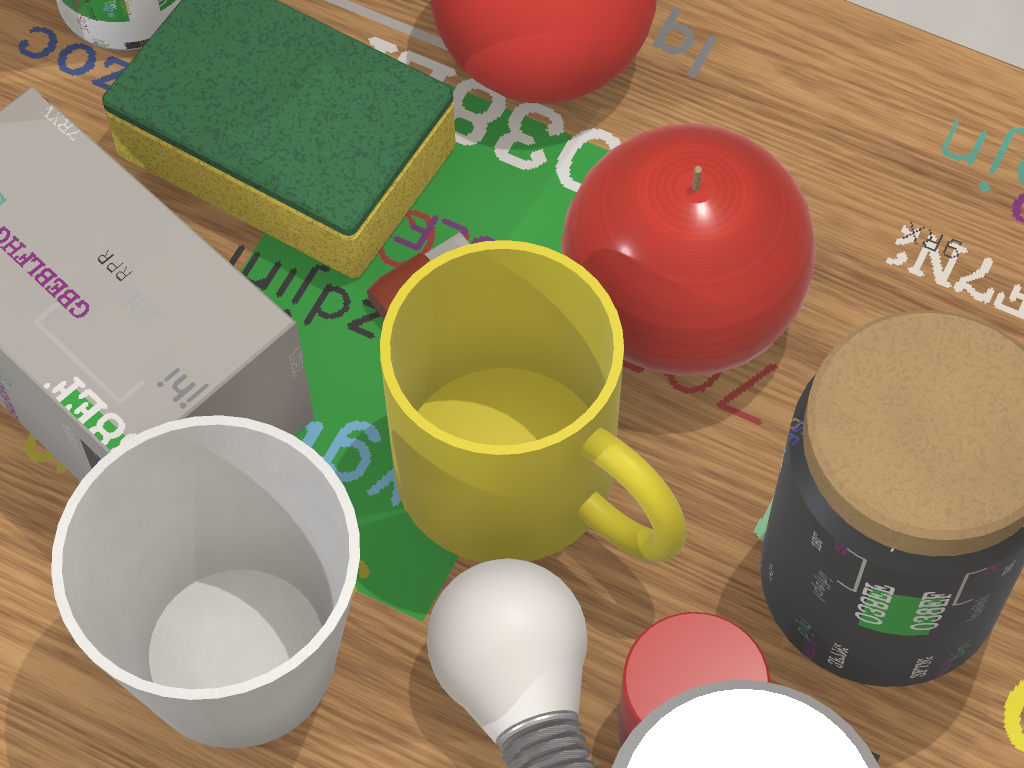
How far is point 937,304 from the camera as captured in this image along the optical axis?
766mm

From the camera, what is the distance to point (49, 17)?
82.3cm

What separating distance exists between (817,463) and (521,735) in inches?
4.84

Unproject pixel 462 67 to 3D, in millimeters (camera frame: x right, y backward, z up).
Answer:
(-17, -782, 110)

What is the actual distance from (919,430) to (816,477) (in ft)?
0.101

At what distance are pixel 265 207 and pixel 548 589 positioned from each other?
0.177 m

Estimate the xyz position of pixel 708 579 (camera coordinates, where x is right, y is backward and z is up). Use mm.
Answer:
(63, -720, -62)

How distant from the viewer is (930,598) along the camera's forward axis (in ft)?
2.075

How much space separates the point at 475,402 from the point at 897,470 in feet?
0.585

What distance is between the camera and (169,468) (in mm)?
667

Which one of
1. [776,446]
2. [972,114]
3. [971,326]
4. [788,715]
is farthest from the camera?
[972,114]

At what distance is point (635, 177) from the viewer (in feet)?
2.311

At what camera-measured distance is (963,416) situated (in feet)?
2.029

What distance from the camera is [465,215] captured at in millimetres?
783

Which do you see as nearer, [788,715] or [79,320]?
[788,715]

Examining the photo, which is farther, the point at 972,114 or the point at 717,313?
the point at 972,114

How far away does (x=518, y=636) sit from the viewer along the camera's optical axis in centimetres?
66.1
